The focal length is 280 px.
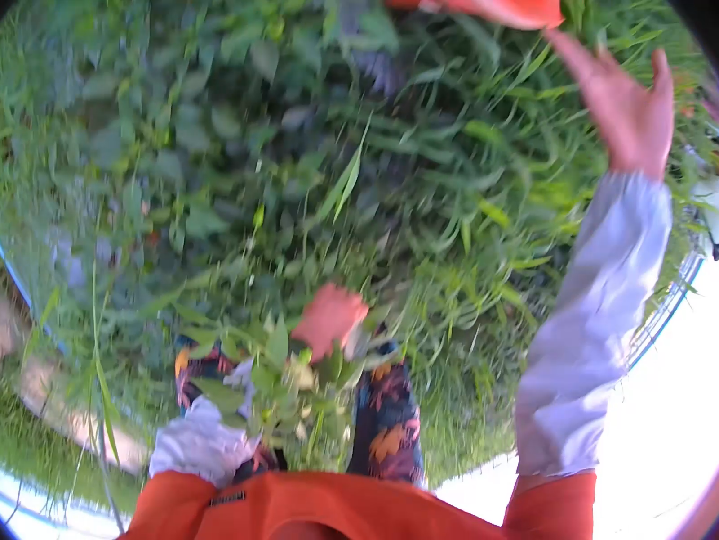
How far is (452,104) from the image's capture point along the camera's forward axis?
1.672 ft

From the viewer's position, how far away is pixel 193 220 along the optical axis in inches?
12.21

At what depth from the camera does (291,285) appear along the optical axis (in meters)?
0.51

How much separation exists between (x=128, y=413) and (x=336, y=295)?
43.07 inches

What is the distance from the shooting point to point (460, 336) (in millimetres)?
1046

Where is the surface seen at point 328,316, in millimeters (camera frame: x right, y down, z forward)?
(-44, 66, 390)

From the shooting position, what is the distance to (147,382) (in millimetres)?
533

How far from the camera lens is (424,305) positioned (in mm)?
632

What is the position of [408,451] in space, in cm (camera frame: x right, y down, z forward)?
(10.6, 36.9, 46.8)

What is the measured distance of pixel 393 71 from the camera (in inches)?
19.99

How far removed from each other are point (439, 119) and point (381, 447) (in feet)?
2.09

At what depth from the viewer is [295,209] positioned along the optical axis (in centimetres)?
46.9

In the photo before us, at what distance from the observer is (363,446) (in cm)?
48.8

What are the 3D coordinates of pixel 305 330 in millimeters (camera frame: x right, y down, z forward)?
(-74, 84, 374)
